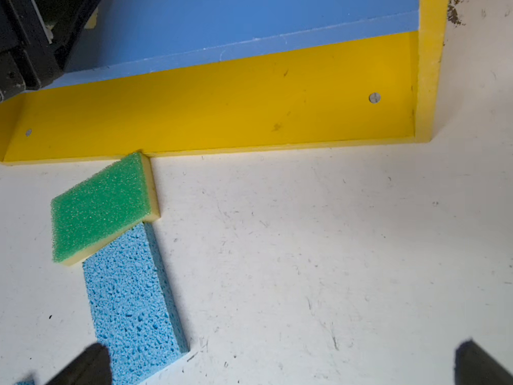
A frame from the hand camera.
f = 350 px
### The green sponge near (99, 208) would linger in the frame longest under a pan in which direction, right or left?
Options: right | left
left

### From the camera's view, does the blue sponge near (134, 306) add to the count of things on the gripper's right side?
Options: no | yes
no

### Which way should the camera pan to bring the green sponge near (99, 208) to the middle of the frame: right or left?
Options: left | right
left

